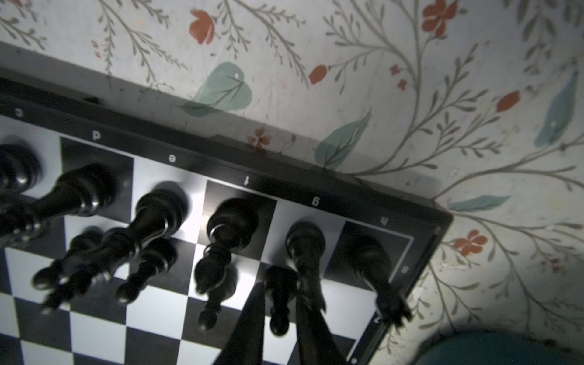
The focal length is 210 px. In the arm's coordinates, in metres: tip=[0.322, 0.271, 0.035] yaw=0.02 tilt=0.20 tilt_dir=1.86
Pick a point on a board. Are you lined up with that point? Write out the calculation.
Board: at (74, 133)
Going straight down, the gripper lands at: (279, 295)
Error right in the image ≈ -0.087 m
Error up in the image ≈ 0.068 m
Image right, in the arm's axes = (cos(yaw), sin(yaw)) = (cos(0.02), sin(0.02)) = (1.000, 0.020)
Image up, in the arm's axes = (-sin(yaw), cos(yaw)) = (-0.020, 1.000)
Move = error right × image right + error up × image up = -0.087 × (1.000, 0.020) + 0.068 × (-0.020, 1.000) = (-0.088, 0.066) m
New position = tip + move = (0.322, 0.271) + (-0.088, 0.066) = (0.234, 0.337) m
Length of the move = √((-0.088)² + 0.066²) = 0.110 m
Lined up (within 0.02 m)? 0.110 ≥ 0.02, so no
